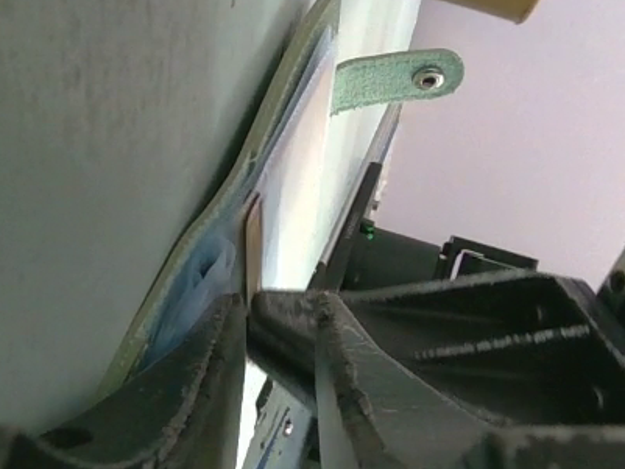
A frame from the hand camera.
Which is the closer of the two, point [100, 278] or point [242, 77]?
[a] point [242, 77] [b] point [100, 278]
[b]
Length of the straight line joining point [125, 268] and point [137, 97]?
[a] 16 millimeters [b] 28 millimeters
[b]
What's the camera's distance to point [125, 268]?
[a] 193 millimeters [b] 103 millimeters [c] 55 millimeters [d] 29 millimeters
[b]
